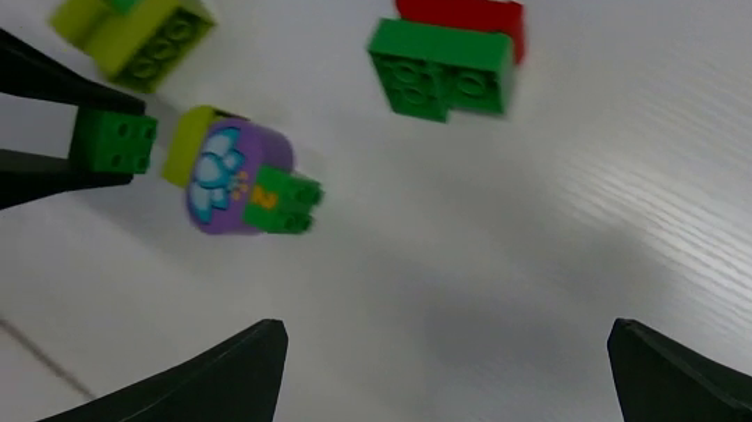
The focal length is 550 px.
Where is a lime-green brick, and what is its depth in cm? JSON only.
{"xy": [137, 46], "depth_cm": 29.7}
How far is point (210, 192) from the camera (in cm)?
28.6
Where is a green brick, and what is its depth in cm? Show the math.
Location: (109, 141)
Edges: (108, 172), (116, 114)
Span in pixels = √((116 - 108)² + (172 - 114)²) = 59 px
Actual span ≈ 2.9 cm
Distance = focal length · actual span / span in pixels = 550 · 2.9 / 59 = 27.0 cm
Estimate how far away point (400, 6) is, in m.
0.252
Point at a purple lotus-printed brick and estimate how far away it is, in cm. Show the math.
Location: (240, 145)
Edges: (213, 232), (261, 126)
Span in pixels = √((261 - 213)² + (232 - 126)²) = 116 px
Actual span ≈ 6.1 cm
Distance = focal length · actual span / span in pixels = 550 · 6.1 / 116 = 28.9 cm
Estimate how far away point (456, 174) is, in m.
0.280
